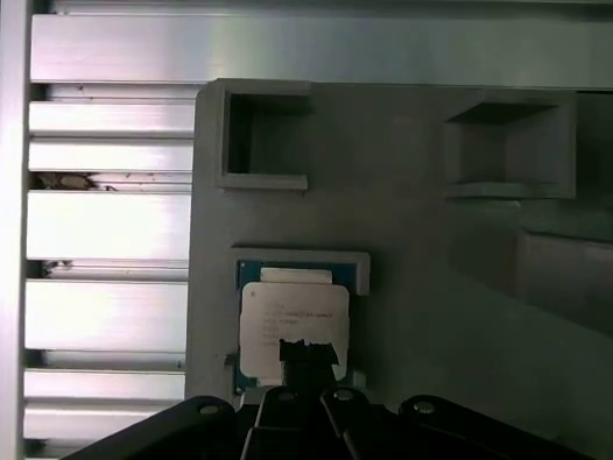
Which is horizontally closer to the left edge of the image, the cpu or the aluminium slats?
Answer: the aluminium slats
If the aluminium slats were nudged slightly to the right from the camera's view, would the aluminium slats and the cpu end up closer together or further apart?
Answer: closer together
